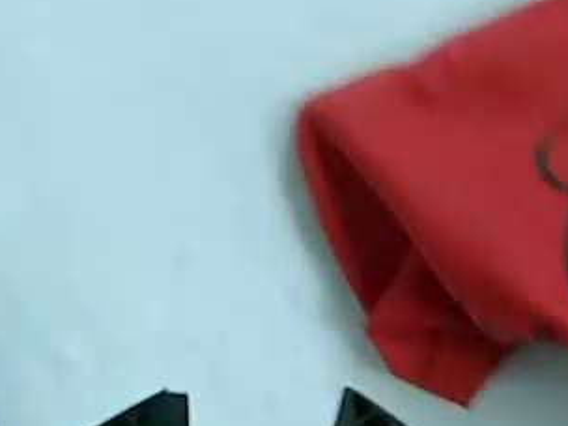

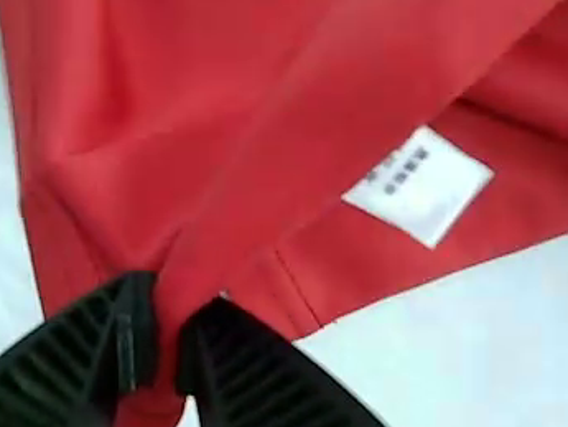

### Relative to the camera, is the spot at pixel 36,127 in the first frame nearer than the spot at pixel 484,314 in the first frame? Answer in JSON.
{"estimate": false}

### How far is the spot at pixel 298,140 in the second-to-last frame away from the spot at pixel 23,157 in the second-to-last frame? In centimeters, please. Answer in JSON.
{"estimate_cm": 10.3}

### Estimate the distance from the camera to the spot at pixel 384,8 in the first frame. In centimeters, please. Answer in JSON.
{"estimate_cm": 29.8}

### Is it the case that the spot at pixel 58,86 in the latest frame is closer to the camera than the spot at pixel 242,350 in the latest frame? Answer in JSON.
{"estimate": false}

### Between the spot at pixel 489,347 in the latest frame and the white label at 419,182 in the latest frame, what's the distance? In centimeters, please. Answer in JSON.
{"estimate_cm": 6.3}

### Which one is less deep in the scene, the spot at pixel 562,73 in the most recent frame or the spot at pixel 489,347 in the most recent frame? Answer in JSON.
{"estimate": "spot at pixel 562,73 in the most recent frame"}

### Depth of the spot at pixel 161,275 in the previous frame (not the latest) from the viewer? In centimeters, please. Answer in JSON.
{"estimate_cm": 29.8}

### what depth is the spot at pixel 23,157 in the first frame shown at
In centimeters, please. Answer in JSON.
{"estimate_cm": 31.0}

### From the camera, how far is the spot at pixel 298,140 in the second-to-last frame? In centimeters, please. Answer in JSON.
{"estimate_cm": 29.1}

